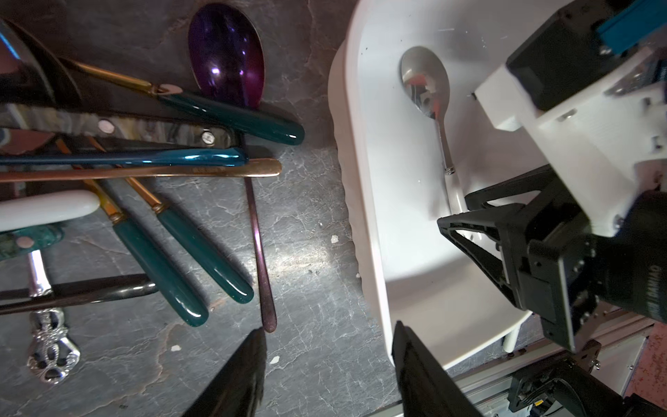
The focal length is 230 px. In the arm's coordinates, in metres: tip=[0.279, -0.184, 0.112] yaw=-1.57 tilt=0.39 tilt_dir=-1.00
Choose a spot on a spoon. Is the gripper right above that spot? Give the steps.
Spoon: at (438, 126)
Spot straight below the gripper: (290, 243)
Offset right in the image: about 0.126 m
Offset up in the image: about 0.084 m
Image right, in the arm's axes = (cos(yaw), sin(yaw)) = (cos(-1.57), sin(-1.57)) = (0.001, -1.000)
Image up, in the arm's axes = (-sin(yaw), cos(yaw)) = (1.000, 0.001)
Move = offset right * image right + offset up * image up = 0.126 * (0.001, -1.000) + 0.084 * (1.000, 0.001) = (0.084, -0.126) m
New position = tip + move = (0.279, -0.184) + (0.084, -0.126) = (0.363, -0.310) m
Length of the move = sqrt(0.084^2 + (-0.126)^2) = 0.151 m
Lined up (within 0.02 m)? 0.151 >= 0.02, so no
